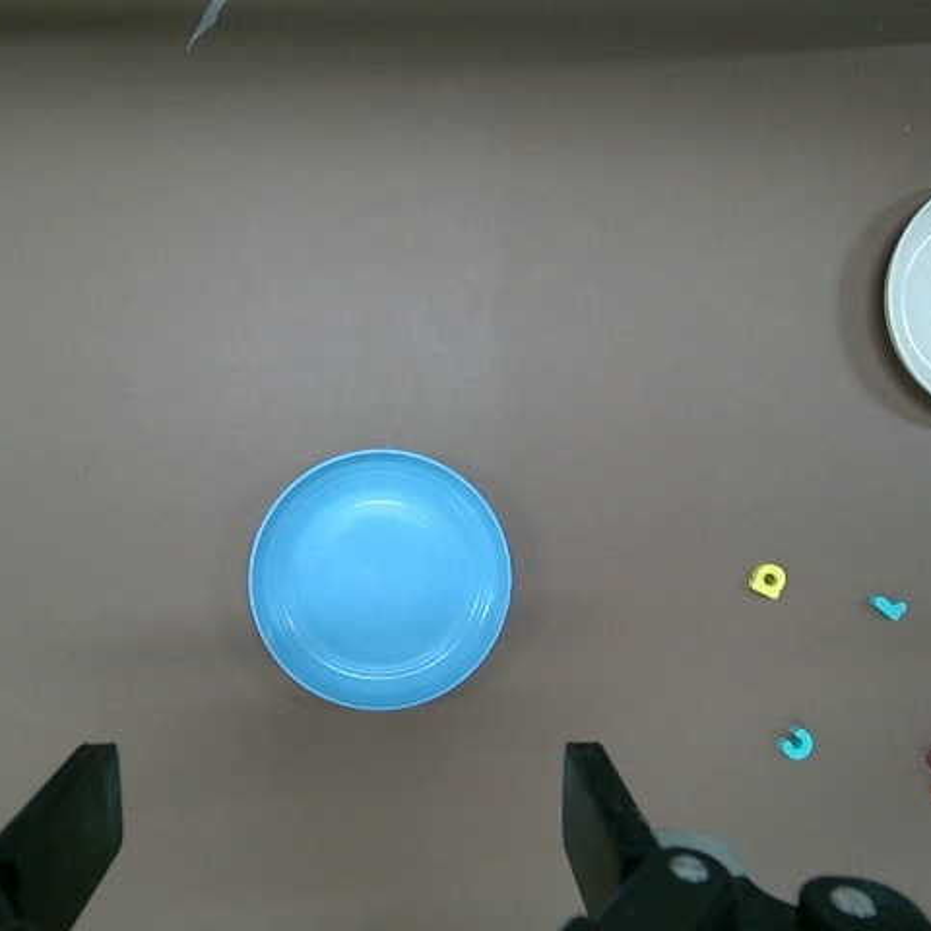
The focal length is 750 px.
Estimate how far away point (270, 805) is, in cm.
58.8
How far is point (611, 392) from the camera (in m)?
0.593
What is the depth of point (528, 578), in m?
0.593
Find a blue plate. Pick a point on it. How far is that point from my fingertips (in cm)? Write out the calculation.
Where the fingertips would meet: pixel (344, 758), depth ≈ 16.4 cm
Blue plate: pixel (379, 571), depth ≈ 58.2 cm
Forward = object depth - fingertip depth = 58.2 - 16.4 = 41.8 cm
Right of the fingertips ≈ 0.0 cm
Down from the fingertips ≈ 1.3 cm
Total distance = sqrt(forward^2 + right^2 + down^2) = sqrt(41.8^2 + 0.0^2 + 1.3^2) = 41.8 cm
